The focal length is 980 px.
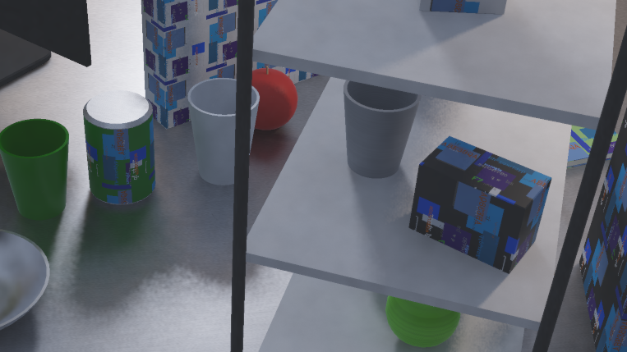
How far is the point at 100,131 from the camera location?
1037mm

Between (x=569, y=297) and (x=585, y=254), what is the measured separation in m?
0.05

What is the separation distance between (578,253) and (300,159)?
387 mm

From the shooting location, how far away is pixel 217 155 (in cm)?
110.9

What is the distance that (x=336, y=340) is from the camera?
942 mm

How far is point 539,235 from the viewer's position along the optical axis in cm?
80.4

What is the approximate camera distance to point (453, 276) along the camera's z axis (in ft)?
2.49

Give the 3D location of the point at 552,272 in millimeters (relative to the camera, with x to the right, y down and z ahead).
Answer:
(187, 75, 769)

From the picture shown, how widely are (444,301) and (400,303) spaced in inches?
6.99

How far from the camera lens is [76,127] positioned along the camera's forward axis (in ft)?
3.98

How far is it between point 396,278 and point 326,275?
0.175ft

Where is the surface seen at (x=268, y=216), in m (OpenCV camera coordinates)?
(-0.037, 0.033, 0.801)

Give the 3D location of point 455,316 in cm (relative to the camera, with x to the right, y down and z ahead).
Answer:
(13.2, 13.1, 91.5)

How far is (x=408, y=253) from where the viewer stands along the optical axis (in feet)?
2.54

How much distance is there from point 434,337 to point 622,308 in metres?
0.17

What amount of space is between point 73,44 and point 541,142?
0.58m

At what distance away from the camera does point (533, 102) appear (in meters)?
0.62

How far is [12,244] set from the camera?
99.9 centimetres
